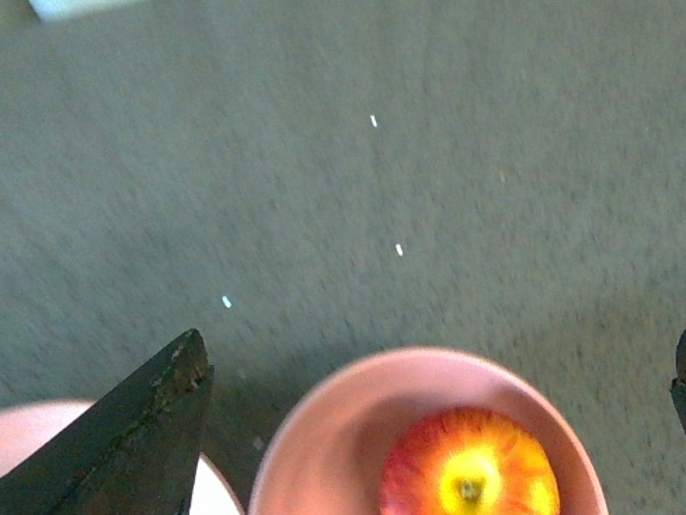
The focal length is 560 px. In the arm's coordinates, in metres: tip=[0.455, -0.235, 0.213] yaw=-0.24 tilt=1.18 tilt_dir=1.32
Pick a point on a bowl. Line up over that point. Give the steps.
Bowl: at (314, 498)
Where the gripper would land: (389, 492)
Error right in the image ≈ -0.030 m
Error up in the image ≈ 0.004 m
Image right, in the arm's axes = (cos(yaw), sin(yaw)) = (cos(-0.24), sin(-0.24)) = (0.971, -0.238)
Image up, in the arm's axes = (-sin(yaw), cos(yaw)) = (0.238, 0.971)
Move = error right × image right + error up × image up = -0.030 × (0.971, -0.238) + 0.004 × (0.238, 0.971) = (-0.028, 0.011) m
Target = tip + move = (0.455, -0.235) + (-0.028, 0.011) = (0.427, -0.224) m
Distance to move = √((-0.028)² + 0.011²) = 0.030 m
Lined up before moving (within 0.02 m)? 0.030 ≥ 0.02, so no
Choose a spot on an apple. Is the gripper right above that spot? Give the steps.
Apple: at (467, 479)
Where the gripper would land: (389, 492)
Error right in the image ≈ 0.028 m
Error up in the image ≈ 0.004 m
Image right, in the arm's axes = (cos(yaw), sin(yaw)) = (cos(-0.24), sin(-0.24)) = (0.971, -0.238)
Image up, in the arm's axes = (-sin(yaw), cos(yaw)) = (0.238, 0.971)
Move = error right × image right + error up × image up = 0.028 × (0.971, -0.238) + 0.004 × (0.238, 0.971) = (0.028, -0.003) m
Target = tip + move = (0.455, -0.235) + (0.028, -0.003) = (0.483, -0.238) m
Distance to move = √(0.028² + (-0.003)²) = 0.028 m
Lined up (within 0.02 m)? 0.028 ≥ 0.02, so no
